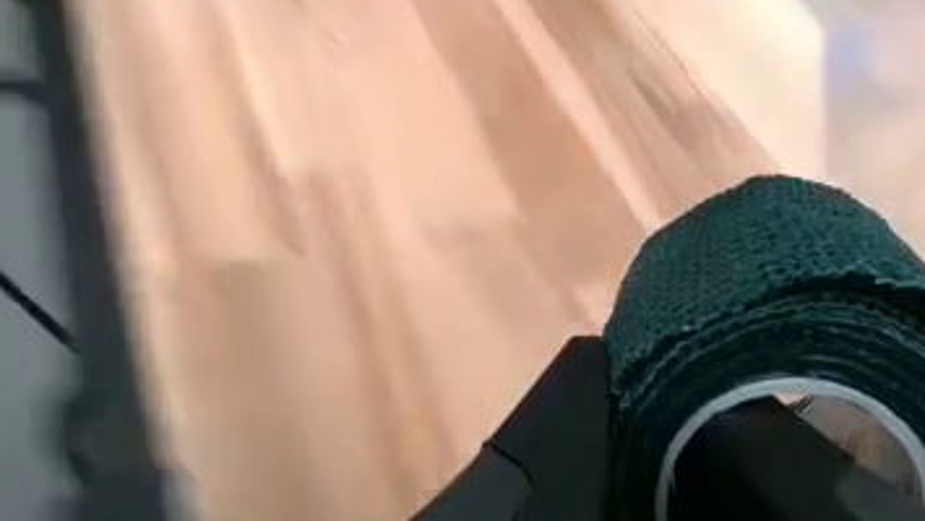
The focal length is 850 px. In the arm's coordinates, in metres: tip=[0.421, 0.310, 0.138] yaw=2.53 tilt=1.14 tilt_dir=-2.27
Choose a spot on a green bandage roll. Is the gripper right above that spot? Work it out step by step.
Green bandage roll: at (811, 350)
Spot straight below the gripper: (648, 378)
Gap right in the image ≈ 0.011 m
Gap up in the image ≈ -0.011 m, after correcting for the viewing angle (in raw pixels, the point is above the landing spot)
Image right, in the arm's axes = (cos(yaw), sin(yaw)) = (cos(2.53), sin(2.53)) = (-0.819, 0.574)
Image up, in the arm's axes = (-sin(yaw), cos(yaw)) = (-0.574, -0.819)
Move = gap right × image right + gap up × image up = 0.011 × (-0.819, 0.574) + (-0.011) × (-0.574, -0.819) = (-0.003, 0.015) m
New position = tip + move = (0.421, 0.310) + (-0.003, 0.015) = (0.418, 0.325) m
Length of the move = √((-0.003)² + 0.015²) = 0.015 m
Lined up (within 0.02 m)? 0.015 < 0.02, so yes
